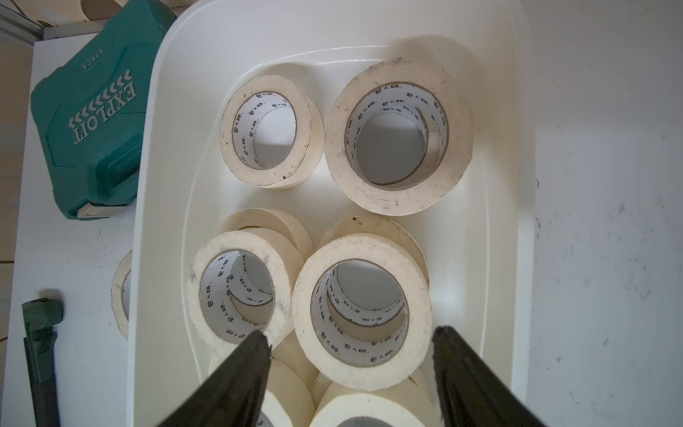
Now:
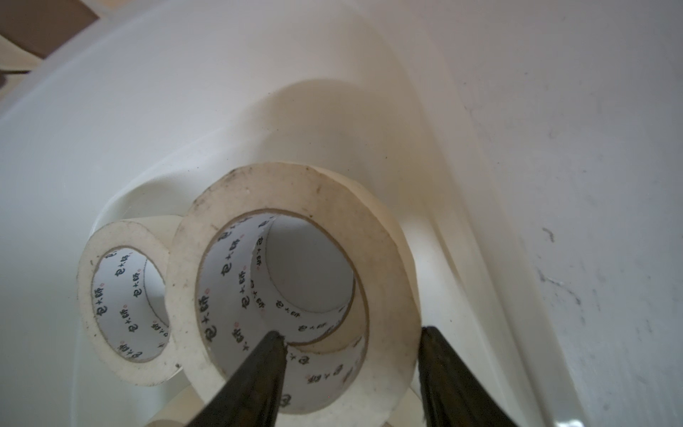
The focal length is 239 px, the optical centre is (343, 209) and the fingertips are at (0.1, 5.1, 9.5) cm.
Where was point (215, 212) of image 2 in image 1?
[380, 76]
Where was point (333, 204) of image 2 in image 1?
[449, 91]
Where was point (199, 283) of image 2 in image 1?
[354, 111]
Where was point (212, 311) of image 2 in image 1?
[350, 132]
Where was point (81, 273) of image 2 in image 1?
[233, 100]
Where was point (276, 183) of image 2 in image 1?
[422, 72]
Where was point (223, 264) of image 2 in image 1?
[361, 112]
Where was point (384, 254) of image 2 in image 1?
[467, 122]
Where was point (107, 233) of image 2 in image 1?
[265, 80]
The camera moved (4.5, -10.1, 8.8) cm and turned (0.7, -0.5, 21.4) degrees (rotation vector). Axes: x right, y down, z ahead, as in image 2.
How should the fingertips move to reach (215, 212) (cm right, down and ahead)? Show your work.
In image 1: (380, 76)
Lens distortion: small, but non-square pixels can throw off triangulation
Depth ≈ 9.9 cm
Right of the camera = (x − centre x) × depth ÷ focal length = (215 − 343) × 9.9 ÷ 239 = -5.3 cm
Down from the camera = (y − centre y) × depth ÷ focal length = (212 − 209) × 9.9 ÷ 239 = 0.1 cm
Offset = (right, down, depth) − fingertips = (-5.3, 0.1, 9.9) − (0.1, 5.1, 9.5) = (-5.4, -5.0, 0.4) cm
Between the fingers? no
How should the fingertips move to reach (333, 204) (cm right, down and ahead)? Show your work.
In image 1: (449, 91)
Lens distortion: small, but non-square pixels can throw off triangulation
Depth ≈ 8.7 cm
Right of the camera = (x − centre x) × depth ÷ focal length = (333 − 343) × 8.7 ÷ 239 = -0.4 cm
Down from the camera = (y − centre y) × depth ÷ focal length = (204 − 209) × 8.7 ÷ 239 = -0.2 cm
Offset = (right, down, depth) − fingertips = (-0.4, -0.2, 8.7) − (0.1, 5.1, 9.5) = (-0.5, -5.3, -0.8) cm
Between the fingers? no
